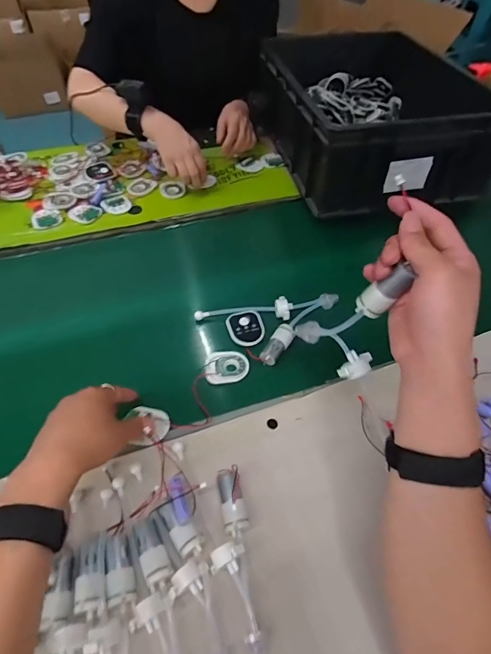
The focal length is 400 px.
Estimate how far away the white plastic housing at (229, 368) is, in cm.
54.1
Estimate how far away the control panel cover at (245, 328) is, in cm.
57.3
